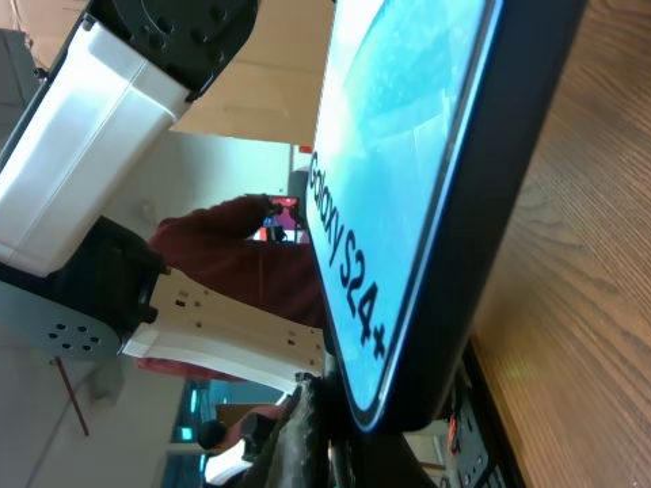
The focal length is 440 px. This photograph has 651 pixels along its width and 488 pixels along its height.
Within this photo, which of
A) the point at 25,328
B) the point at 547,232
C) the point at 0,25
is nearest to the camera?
the point at 25,328

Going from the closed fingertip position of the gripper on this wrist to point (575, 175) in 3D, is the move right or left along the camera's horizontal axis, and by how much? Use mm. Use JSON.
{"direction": "right", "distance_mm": 187}

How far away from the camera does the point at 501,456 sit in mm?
397

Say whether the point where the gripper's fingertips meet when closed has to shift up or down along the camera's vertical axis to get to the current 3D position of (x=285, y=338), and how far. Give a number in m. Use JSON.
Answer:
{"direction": "down", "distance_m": 0.049}

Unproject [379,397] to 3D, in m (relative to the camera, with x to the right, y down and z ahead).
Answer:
(0.008, 0.021, 0.061)

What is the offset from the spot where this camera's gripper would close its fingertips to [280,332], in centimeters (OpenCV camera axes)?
(-4.5, 4.4, 30.0)

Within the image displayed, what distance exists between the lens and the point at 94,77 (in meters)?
0.21

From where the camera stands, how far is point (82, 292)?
307 mm

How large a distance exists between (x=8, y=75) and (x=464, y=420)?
10.757 feet

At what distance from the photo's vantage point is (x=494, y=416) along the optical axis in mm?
426

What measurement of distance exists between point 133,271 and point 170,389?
3474 mm

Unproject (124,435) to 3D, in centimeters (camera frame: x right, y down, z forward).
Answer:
(-136.3, 130.7, 306.7)

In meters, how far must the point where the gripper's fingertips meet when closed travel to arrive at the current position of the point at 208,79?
0.17

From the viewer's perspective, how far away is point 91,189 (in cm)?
25.6

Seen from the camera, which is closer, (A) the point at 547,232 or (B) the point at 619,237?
(B) the point at 619,237

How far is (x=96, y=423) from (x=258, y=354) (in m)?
3.20

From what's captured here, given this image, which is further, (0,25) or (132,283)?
(0,25)

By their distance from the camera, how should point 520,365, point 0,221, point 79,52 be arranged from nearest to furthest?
1. point 79,52
2. point 0,221
3. point 520,365

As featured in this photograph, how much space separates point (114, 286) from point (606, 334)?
344 millimetres

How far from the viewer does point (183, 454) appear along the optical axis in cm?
321.3

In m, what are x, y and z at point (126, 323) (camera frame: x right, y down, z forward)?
(-0.140, 0.056, 0.319)

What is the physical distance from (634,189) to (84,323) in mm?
373

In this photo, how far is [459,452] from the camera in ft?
1.49

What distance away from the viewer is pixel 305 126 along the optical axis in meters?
0.87

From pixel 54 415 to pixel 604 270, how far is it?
10.948 feet

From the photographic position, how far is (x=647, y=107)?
0.26m

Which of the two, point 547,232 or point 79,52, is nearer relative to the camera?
point 79,52
